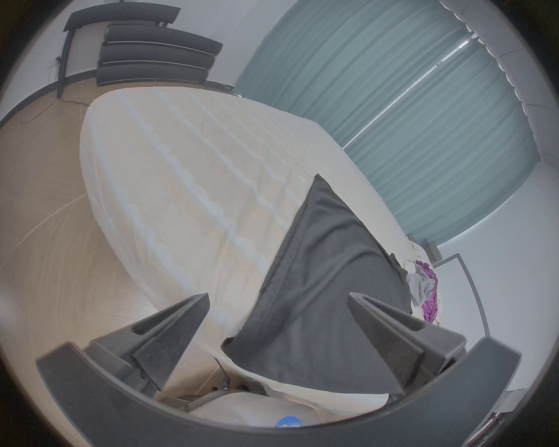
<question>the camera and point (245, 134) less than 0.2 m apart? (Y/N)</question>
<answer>N</answer>
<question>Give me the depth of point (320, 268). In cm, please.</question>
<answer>22.1 cm</answer>
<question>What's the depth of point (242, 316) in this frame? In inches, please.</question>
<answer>5.4 in</answer>
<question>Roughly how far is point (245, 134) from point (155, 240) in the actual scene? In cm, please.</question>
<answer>28.5 cm</answer>
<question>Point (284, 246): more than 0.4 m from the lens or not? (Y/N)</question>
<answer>N</answer>
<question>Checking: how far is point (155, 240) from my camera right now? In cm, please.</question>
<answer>12.3 cm</answer>
